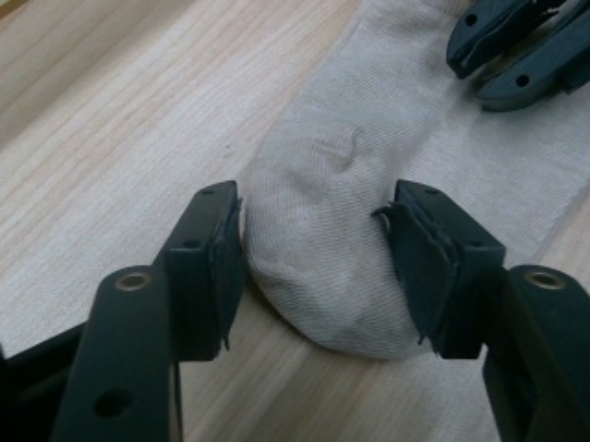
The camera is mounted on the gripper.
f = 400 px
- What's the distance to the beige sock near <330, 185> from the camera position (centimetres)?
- 9.9 centimetres
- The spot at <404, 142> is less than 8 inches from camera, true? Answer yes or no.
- yes
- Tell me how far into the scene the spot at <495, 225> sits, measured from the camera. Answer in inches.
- 4.2 inches
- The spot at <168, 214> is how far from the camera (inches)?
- 4.4 inches
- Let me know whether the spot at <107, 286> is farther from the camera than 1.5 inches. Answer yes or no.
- yes
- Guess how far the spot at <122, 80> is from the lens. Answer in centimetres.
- 12.7 centimetres
